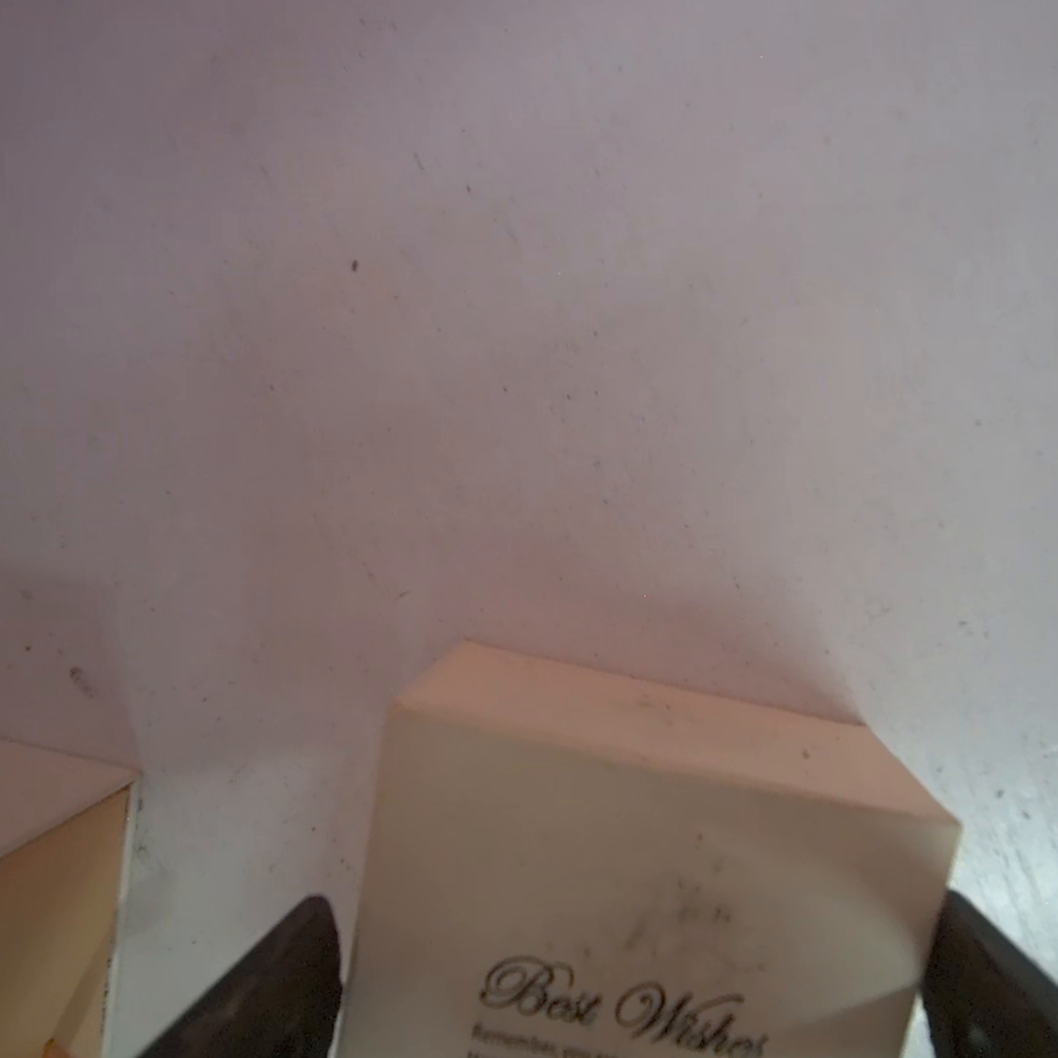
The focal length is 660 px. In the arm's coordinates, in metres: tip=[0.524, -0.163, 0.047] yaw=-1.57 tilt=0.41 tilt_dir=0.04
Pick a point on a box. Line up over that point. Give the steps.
Box: pixel (657, 868)
Going straight down, the gripper lands at: (620, 939)
Error right in the picture ~ 0.005 m
Error up in the picture ~ 0.014 m
Picture right, in the arm's axes = (cos(yaw), sin(yaw)) = (cos(-1.57), sin(-1.57)) = (0.001, -1.000)
Picture up, in the arm's axes = (-sin(yaw), cos(yaw)) = (1.000, 0.001)
Move = error right * picture right + error up * picture up = 0.005 * (0.001, -1.000) + 0.014 * (1.000, 0.001) = (0.014, -0.005) m
Target = tip + move = (0.524, -0.163) + (0.014, -0.005) = (0.538, -0.168) m
Length of the move = sqrt(0.014**2 + (-0.005)**2) = 0.015 m
Lined up before the move (within 0.02 m)? 0.015 < 0.02, so yes
